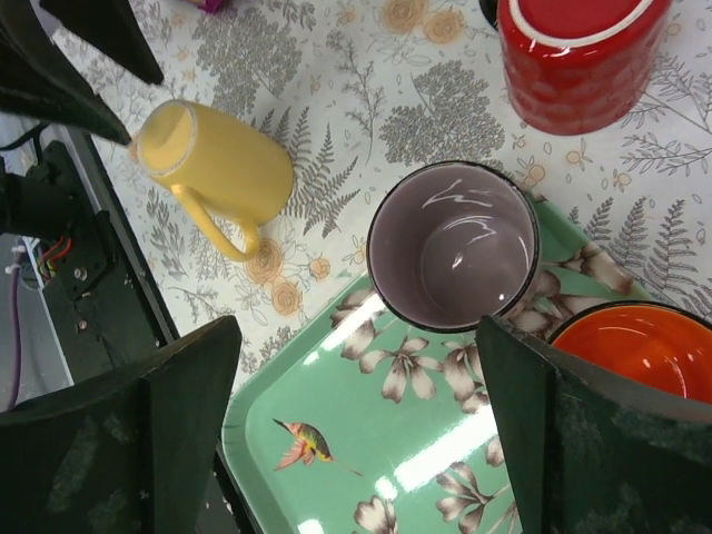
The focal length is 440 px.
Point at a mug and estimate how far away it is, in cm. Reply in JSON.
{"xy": [224, 169], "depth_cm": 31.5}
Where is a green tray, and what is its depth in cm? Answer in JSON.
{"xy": [412, 458], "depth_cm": 30.0}
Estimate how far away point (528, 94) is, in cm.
26.2
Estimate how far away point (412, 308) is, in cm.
23.8
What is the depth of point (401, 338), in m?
0.32
